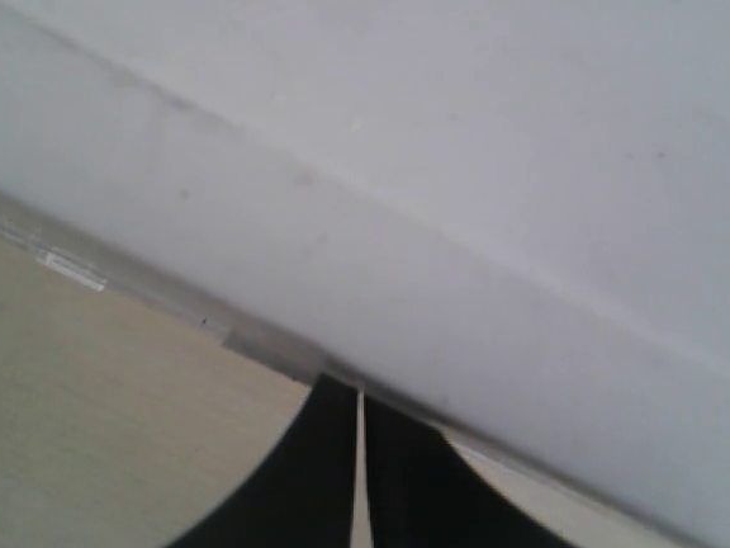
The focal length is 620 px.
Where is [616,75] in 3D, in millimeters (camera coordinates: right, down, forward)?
(36, -28, 88)

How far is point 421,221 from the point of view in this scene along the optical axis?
0.08 metres

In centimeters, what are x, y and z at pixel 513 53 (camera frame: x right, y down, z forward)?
(2.1, -3.1, 8.6)

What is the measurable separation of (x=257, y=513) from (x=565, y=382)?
0.04 metres

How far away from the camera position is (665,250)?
0.09 meters

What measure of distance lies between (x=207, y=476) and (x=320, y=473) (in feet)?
0.71

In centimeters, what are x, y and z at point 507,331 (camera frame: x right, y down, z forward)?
(1.9, 0.7, 8.2)

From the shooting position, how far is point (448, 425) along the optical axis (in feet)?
0.27

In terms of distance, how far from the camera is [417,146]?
0.270 feet

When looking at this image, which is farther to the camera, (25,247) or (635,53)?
(25,247)

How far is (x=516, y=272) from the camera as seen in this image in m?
0.08

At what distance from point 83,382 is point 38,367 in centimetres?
1.9

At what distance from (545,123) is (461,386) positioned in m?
0.04

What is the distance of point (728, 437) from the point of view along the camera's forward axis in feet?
0.28

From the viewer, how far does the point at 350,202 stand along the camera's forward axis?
8.0 cm

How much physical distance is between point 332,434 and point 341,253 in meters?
0.03

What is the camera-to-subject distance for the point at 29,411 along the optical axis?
270 mm

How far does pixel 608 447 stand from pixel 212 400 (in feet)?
0.75

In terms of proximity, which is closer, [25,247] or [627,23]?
[627,23]

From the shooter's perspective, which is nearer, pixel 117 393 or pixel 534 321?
pixel 534 321

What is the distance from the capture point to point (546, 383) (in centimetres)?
8.2
